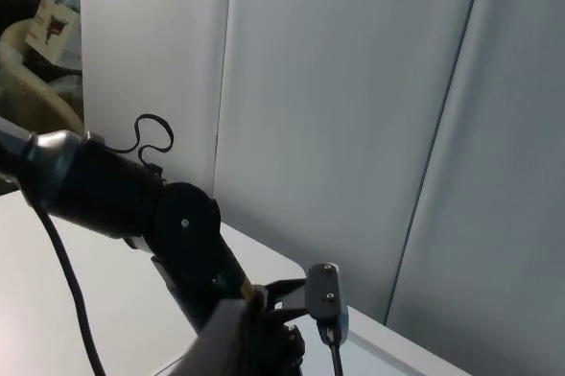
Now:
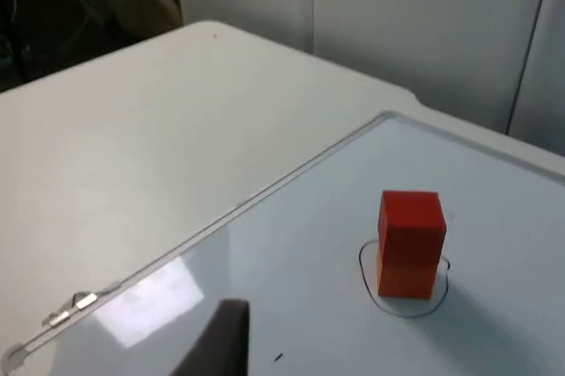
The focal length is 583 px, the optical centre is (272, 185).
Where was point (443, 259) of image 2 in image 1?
out of view
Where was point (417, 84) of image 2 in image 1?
[307, 256]
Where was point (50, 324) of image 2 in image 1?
out of view
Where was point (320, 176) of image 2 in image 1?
hidden
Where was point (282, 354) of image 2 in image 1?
out of view
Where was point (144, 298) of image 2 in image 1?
out of view
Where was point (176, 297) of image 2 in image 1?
out of view
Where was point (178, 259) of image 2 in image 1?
out of view
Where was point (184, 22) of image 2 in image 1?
hidden
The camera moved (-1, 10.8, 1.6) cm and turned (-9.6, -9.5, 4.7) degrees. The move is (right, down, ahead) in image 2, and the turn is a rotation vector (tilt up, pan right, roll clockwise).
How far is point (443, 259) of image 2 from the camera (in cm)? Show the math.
Same point in image 1: out of view, so can't triangulate
Estimated depth ~ 60.2 cm
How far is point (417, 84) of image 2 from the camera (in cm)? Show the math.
Same point in image 1: (307, 256)
Lens distortion: small
Corrected for the turn = (307, 256) rotated by (9.6, 9.5, -4.7) degrees = (407, 151)
Parallax in y = 151 - 84 = 67 px
Pixels from centre = 151 - 185 = -34 px
Depth = (focal length * move down - pixels from centre * move ahead) / parallax = (583 * 10.8 - (-34) * 1.6) / 67 = (6296.4 - (-54.4)) / 67 = 6350.8 / 67 = 94.8 cm
